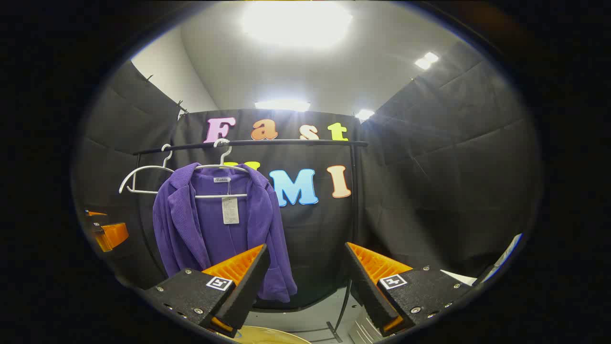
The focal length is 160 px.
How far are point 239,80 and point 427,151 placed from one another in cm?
270.5

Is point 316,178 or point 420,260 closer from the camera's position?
point 420,260

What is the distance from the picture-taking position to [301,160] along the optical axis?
1.194 meters

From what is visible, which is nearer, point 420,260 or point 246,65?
point 420,260

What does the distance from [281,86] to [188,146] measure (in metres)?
2.501

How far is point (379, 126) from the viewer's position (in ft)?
3.656

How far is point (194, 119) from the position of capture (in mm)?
1046

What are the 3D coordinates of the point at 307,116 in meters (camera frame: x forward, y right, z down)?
(1.364, 0.010, -0.639)

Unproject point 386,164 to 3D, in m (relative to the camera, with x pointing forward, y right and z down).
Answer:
(1.015, 0.590, -0.094)

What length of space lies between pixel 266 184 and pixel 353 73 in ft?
8.412

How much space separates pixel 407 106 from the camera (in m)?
0.751

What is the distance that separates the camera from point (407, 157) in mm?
801

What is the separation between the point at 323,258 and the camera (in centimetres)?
102.1

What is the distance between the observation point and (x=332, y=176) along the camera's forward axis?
3.932ft

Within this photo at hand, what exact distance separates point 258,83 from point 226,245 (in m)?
2.688

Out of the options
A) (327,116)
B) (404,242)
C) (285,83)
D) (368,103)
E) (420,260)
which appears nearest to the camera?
(420,260)

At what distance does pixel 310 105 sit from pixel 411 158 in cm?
268.4

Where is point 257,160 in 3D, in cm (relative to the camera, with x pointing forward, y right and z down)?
(110.7, -37.0, -12.9)

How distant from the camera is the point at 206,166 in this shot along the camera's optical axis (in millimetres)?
370

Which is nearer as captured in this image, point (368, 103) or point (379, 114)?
point (379, 114)

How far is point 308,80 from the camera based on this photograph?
2.138 metres

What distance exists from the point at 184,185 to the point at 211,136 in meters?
1.017

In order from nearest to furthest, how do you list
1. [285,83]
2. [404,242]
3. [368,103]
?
[404,242]
[285,83]
[368,103]
